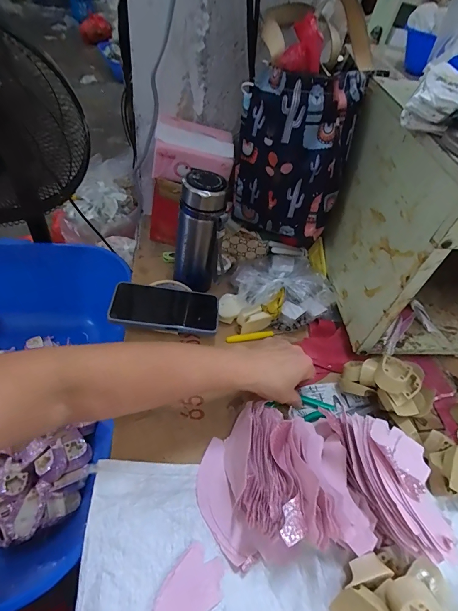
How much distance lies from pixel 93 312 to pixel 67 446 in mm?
331

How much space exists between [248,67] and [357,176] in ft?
0.77

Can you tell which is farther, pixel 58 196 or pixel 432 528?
pixel 58 196

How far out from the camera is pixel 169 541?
352 mm

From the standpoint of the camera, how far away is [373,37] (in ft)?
6.89

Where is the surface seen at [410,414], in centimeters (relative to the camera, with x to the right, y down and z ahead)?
(23.4, 14.1, 42.7)

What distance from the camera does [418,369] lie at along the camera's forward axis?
0.47 metres

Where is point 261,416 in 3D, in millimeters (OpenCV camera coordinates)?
(39, 133, 395)

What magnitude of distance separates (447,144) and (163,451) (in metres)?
0.47

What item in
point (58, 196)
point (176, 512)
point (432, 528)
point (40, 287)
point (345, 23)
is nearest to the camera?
point (432, 528)

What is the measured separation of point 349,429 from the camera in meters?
0.38

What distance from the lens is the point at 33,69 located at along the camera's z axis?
1.433ft

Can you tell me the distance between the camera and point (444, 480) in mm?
398

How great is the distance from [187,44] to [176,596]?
2.351 feet

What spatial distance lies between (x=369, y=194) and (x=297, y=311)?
20.5 cm

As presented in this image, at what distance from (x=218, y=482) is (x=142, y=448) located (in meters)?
0.10

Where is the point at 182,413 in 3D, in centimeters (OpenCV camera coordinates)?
(-6.3, 14.5, 44.4)

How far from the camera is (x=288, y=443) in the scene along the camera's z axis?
383 millimetres

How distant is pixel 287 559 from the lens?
0.36m

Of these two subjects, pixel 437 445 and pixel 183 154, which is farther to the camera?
pixel 183 154

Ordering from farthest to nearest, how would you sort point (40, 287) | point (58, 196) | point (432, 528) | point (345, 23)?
1. point (40, 287)
2. point (58, 196)
3. point (345, 23)
4. point (432, 528)

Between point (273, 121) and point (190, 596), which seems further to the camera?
point (273, 121)

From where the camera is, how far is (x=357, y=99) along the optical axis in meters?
0.48
